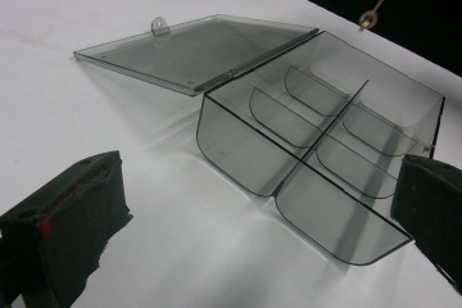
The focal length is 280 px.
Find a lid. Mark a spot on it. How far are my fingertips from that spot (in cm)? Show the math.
Where the fingertips would meet: at (256, 172), depth ≈ 11.4 cm
Lid: at (185, 57), depth ≈ 25.3 cm
Ahead = object depth − fingertip depth = 25.3 − 11.4 = 13.9 cm
Right of the fingertips ≈ -5.2 cm
Down from the fingertips ≈ -9.6 cm
Distance = √(ahead² + right² + down²) = √(13.9² + (-5.2)² + (-9.6)²) = 17.7 cm
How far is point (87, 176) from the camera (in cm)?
7.2
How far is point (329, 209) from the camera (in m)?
0.138
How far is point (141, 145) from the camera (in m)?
0.174
